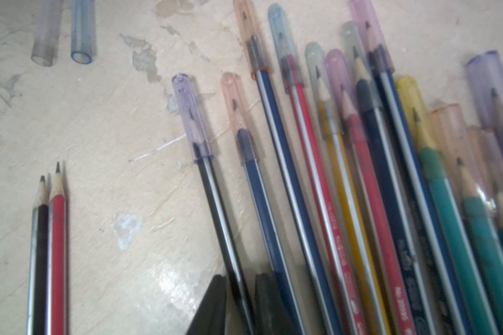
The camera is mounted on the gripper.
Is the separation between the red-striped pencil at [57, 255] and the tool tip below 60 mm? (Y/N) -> N.
